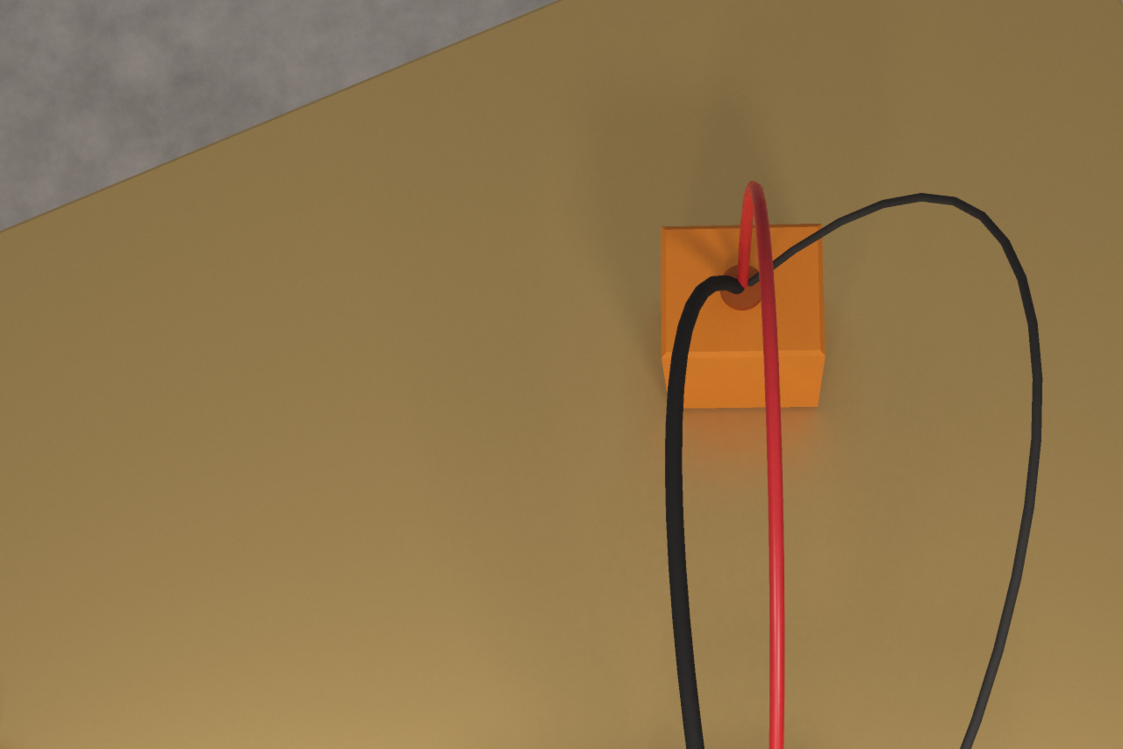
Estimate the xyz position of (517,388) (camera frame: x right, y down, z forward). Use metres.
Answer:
(-0.020, 0.006, 0.937)

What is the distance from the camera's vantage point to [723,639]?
90.2 centimetres

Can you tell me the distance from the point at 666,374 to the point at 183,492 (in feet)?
0.759

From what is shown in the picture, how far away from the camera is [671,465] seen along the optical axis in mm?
725

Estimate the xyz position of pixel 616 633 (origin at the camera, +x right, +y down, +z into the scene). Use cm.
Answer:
(2.4, 11.3, 90.7)

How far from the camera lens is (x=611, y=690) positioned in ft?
2.957

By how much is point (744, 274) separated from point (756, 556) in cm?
14.7

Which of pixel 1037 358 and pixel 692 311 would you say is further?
pixel 692 311

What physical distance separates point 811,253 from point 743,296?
3.4 centimetres

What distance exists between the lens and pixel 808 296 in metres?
0.838

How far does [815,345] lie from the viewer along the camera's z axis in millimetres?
832

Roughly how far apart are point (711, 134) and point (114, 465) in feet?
1.019

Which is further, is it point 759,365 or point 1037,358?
point 759,365

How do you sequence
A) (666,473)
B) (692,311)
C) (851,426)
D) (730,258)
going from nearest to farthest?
(666,473), (692,311), (730,258), (851,426)

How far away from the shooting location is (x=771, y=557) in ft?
2.056

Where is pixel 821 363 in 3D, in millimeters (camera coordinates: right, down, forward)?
(105, -4, 845)

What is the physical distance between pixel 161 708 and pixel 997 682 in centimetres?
36.2

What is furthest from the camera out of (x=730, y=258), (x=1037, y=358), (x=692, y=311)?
(x=730, y=258)

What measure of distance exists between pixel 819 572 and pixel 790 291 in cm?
13.8

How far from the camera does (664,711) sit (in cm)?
89.7

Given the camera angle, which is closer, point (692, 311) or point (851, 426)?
point (692, 311)

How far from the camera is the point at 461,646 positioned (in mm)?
911

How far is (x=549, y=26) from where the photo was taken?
38.47 inches
